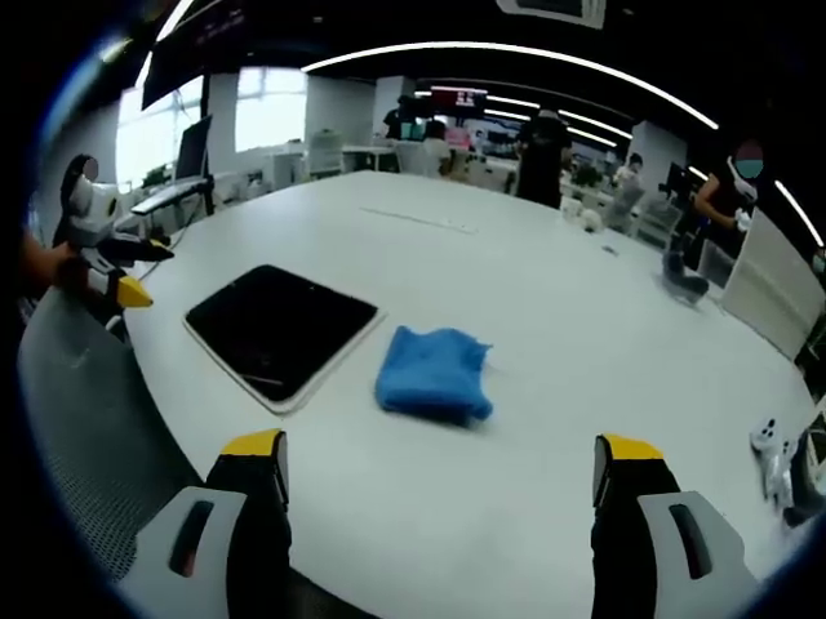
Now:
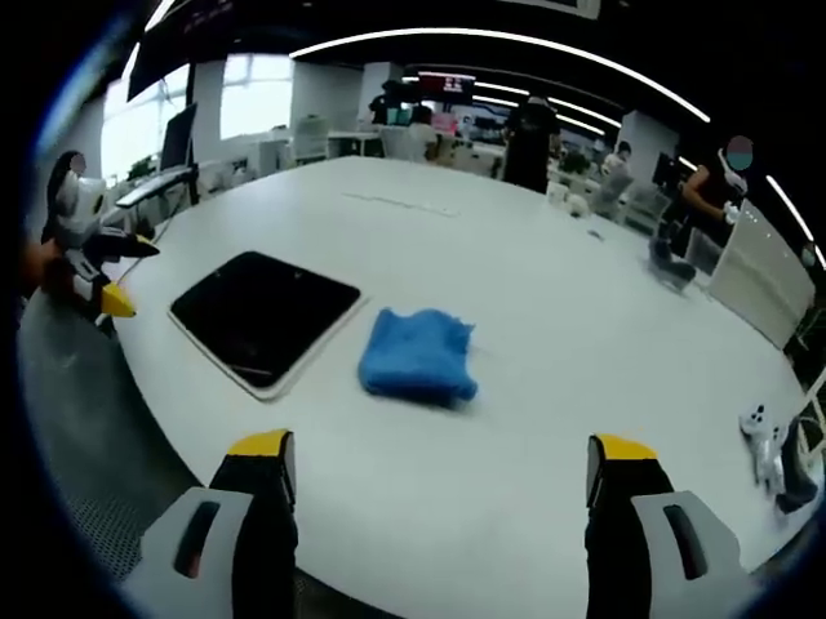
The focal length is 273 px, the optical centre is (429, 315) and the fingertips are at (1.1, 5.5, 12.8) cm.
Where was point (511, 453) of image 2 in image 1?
[523, 470]
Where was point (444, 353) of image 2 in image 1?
[460, 372]
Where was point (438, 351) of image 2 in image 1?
[454, 369]
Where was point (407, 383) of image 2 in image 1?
[423, 401]
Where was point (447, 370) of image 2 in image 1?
[462, 389]
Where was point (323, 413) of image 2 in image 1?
[337, 428]
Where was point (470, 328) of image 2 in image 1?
[486, 347]
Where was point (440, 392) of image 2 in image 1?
[455, 410]
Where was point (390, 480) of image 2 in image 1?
[402, 495]
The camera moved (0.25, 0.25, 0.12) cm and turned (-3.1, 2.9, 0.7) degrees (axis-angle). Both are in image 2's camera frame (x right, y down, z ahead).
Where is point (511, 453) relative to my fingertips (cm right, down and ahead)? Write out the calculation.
In image 1: (523, 470)
Lens distortion: too large to triangulate
Depth ~ 17.7 cm
Right of the camera ~ 6.1 cm
Down from the camera ~ 10.3 cm
Offset = (right, down, depth) - fingertips = (6.1, 10.3, 17.7) - (1.1, 5.5, 12.8) = (5.0, 4.8, 4.9) cm
Between the fingers? no
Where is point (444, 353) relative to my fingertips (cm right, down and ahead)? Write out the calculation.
In image 1: (460, 372)
Lens distortion: small
Without the rotation = (460, 372) rotated by (3.1, -2.9, -0.7) degrees = (446, 356)
Parallax in y = 356 - 353 = 3 px, too small to triangulate
Depth ~ 21.3 cm
Right of the camera = (x - centre x) * depth / focal length = (444 - 429) * 21.3 / 273 = 1.2 cm
Down from the camera = (y - centre y) * depth / focal length = (353 - 315) * 21.3 / 273 = 3.0 cm
Offset = (right, down, depth) - fingertips = (1.2, 3.0, 21.3) - (1.1, 5.5, 12.8) = (0.1, -2.5, 8.5) cm
Between the fingers? no
